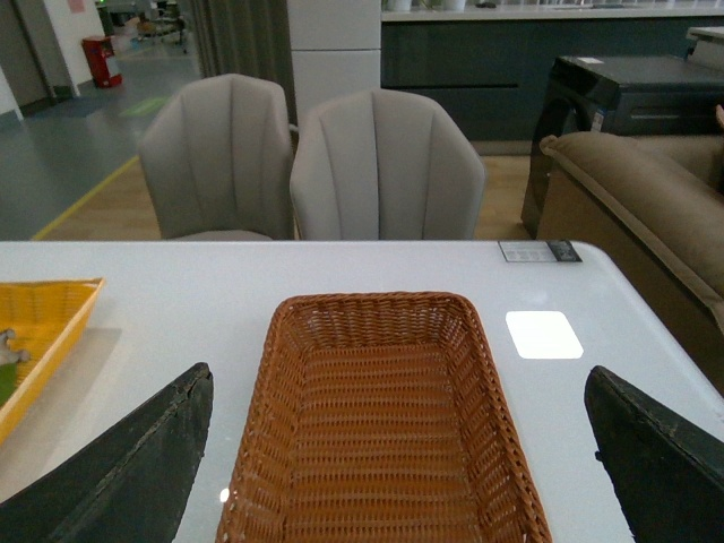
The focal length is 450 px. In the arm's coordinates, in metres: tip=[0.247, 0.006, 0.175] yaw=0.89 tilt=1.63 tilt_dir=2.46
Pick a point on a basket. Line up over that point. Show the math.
Basket: pixel (380, 438)
Where the gripper would land: below the image
Offset right in the image ~ 0.002 m
Offset up in the image ~ 0.261 m
Image right, in the arm's axes = (cos(yaw), sin(yaw)) = (cos(0.89), sin(0.89)) = (0.629, 0.777)
Image up, in the arm's axes = (-sin(yaw), cos(yaw)) = (-0.777, 0.629)
Move = offset right * image right + offset up * image up = 0.002 * (0.629, 0.777) + 0.261 * (-0.777, 0.629) = (-0.202, 0.166) m
Goal = tip + move = (0.247, 0.006) + (-0.202, 0.166) = (0.045, 0.172) m
Length of the move = sqrt((-0.202)**2 + 0.166**2) = 0.261 m
Lined up to begin with (within 0.02 m)? 0.261 >= 0.02, so no
